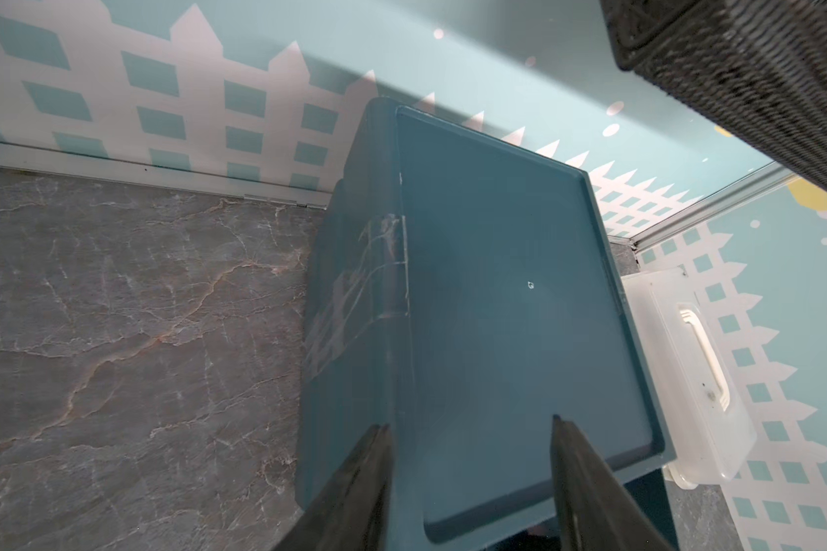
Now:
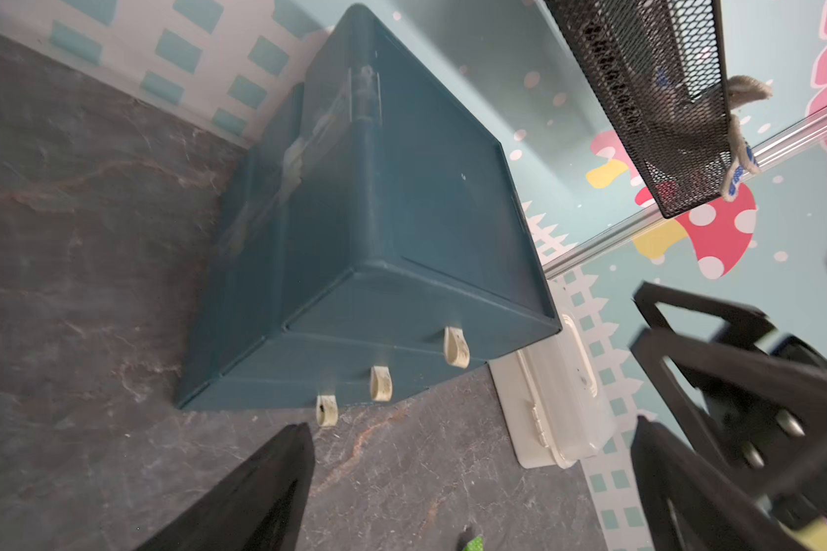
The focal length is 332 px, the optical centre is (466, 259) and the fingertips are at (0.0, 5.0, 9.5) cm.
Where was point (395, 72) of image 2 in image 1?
[431, 170]
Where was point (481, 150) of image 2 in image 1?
[561, 195]
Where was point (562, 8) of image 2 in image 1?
[671, 73]
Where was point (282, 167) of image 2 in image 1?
[333, 304]
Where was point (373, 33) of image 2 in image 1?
[397, 138]
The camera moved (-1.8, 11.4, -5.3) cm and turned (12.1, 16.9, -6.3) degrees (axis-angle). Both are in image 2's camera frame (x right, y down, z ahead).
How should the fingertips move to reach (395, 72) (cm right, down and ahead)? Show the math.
Match in image 1: (431, 170)
Lens distortion: small
Without the rotation = (431, 170) rotated by (-12.1, -16.9, 6.3) degrees = (336, 230)
Disparity in y = 230 - 72 = 158 px
Pixels from centre = 230 - 259 = -29 px
Depth = (focal length * move down - pixels from centre * move ahead) / disparity = (332 * 11.4 - (-29) * (-5.3)) / 158 = (3784.8 - 153.7) / 158 = 3631.1 / 158 = 23.0 cm
Right of the camera: about -5.0 cm
Down from the camera: about -12.1 cm
From the fingertips = (right, down, depth) - fingertips = (-5.0, -12.1, 23.0) - (0.0, 5.0, 9.5) = (-5.0, -17.1, 13.5) cm
Between the fingers? no
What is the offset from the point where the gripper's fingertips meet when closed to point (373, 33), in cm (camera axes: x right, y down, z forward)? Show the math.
Match in image 1: (397, 138)
Lens distortion: small
Without the rotation = (397, 138) rotated by (-12.1, -16.9, 6.3) degrees = (303, 192)
Disparity in y = 192 - 33 = 159 px
Pixels from centre = 192 - 259 = -67 px
Depth = (focal length * move down - pixels from centre * move ahead) / disparity = (332 * 11.4 - (-67) * (-5.3)) / 159 = (3784.8 - 355.1) / 159 = 3429.7 / 159 = 21.6 cm
Right of the camera: about -6.1 cm
Down from the camera: about -13.8 cm
From the fingertips = (right, down, depth) - fingertips = (-6.1, -13.8, 21.6) - (0.0, 5.0, 9.5) = (-6.1, -18.8, 12.1) cm
Between the fingers? no
